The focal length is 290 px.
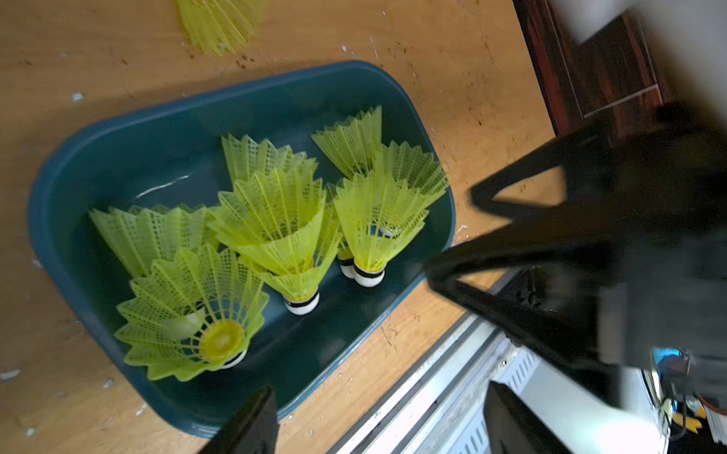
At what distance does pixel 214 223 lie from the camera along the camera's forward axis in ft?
0.550

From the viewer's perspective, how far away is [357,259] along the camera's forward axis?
0.703 feet

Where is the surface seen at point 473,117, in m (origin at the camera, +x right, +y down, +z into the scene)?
(0.161, -0.148, 0.415)

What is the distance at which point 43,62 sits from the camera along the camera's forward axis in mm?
181

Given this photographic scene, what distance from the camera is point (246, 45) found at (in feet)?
0.819

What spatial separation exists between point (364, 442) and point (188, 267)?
20.7 centimetres

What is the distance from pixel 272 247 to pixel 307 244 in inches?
0.80

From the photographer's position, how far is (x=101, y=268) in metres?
0.146

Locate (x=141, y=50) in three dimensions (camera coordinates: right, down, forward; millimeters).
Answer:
(-155, -115, 209)

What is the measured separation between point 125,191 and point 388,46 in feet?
0.973

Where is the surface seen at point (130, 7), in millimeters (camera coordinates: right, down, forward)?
(-162, -143, 209)

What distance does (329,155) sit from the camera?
0.245 meters

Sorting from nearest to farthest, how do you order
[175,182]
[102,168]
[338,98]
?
[102,168]
[175,182]
[338,98]

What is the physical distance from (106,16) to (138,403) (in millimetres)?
236

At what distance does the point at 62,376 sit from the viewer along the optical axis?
0.164 meters

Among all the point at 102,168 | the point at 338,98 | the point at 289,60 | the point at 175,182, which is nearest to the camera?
the point at 102,168

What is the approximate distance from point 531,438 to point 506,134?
47.5 cm

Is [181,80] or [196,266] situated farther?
[181,80]

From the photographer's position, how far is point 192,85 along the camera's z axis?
0.222m

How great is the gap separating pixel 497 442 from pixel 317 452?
202 millimetres

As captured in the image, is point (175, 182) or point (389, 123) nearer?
point (175, 182)

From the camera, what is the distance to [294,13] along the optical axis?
280 millimetres

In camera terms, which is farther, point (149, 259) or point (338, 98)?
point (338, 98)
